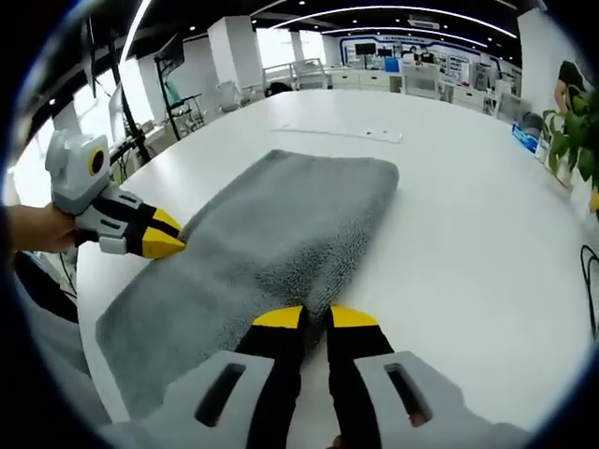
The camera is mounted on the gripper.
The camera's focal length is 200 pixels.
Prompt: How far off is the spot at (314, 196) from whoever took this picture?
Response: 18.5 cm from the camera.

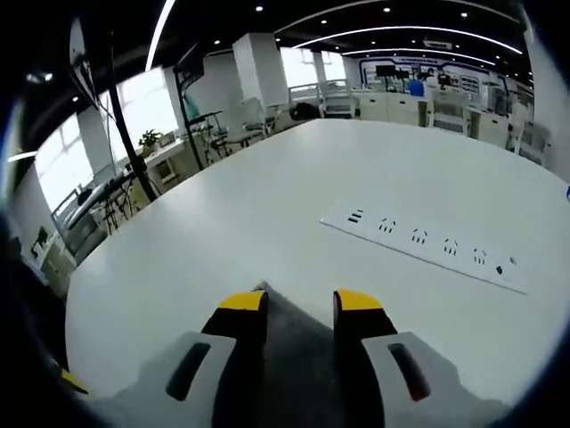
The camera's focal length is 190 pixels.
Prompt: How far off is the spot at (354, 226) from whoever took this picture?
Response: 21.9 cm from the camera.

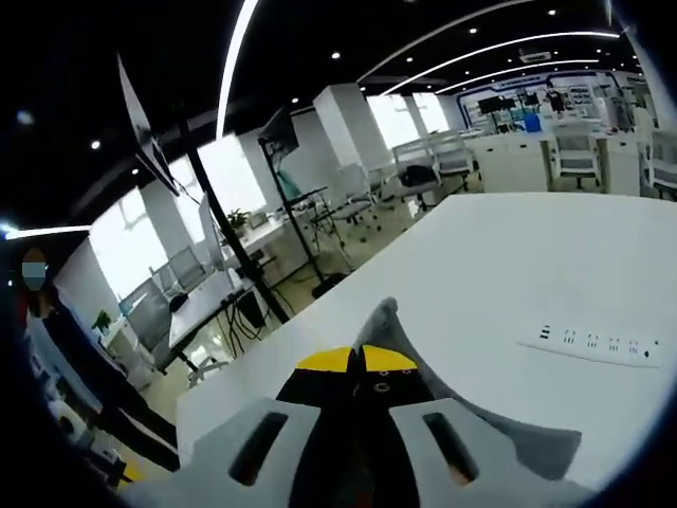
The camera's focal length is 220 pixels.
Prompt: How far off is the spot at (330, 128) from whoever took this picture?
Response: 407.7 cm from the camera.

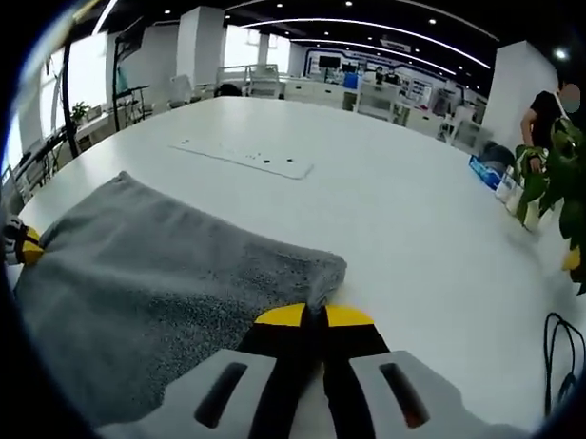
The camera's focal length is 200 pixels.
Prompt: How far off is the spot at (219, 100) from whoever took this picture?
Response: 75.7 cm from the camera.

